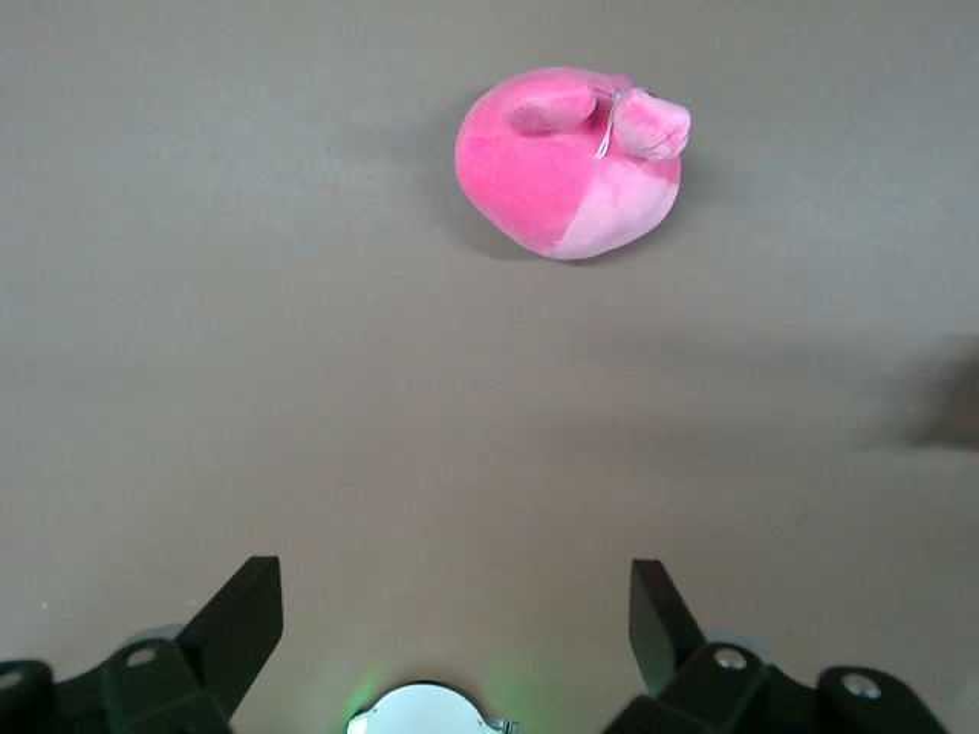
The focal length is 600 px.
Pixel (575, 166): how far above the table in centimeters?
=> 13.9
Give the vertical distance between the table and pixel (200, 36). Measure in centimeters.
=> 0.0
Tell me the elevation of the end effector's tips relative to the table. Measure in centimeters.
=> 43.0
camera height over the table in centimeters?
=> 57.5
